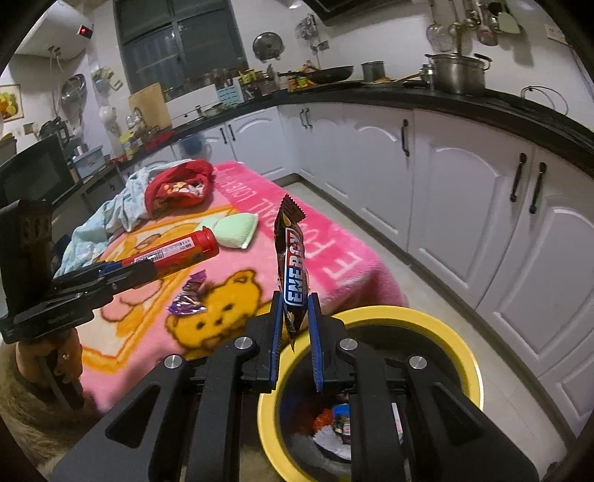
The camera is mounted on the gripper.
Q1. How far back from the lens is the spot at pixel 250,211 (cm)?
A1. 48.3

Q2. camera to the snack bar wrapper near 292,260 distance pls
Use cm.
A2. 12.9

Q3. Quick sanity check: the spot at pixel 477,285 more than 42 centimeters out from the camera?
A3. Yes.

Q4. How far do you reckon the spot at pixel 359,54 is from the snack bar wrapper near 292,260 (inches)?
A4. 67.0

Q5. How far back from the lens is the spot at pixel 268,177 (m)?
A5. 1.761

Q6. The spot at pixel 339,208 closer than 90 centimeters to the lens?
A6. No.

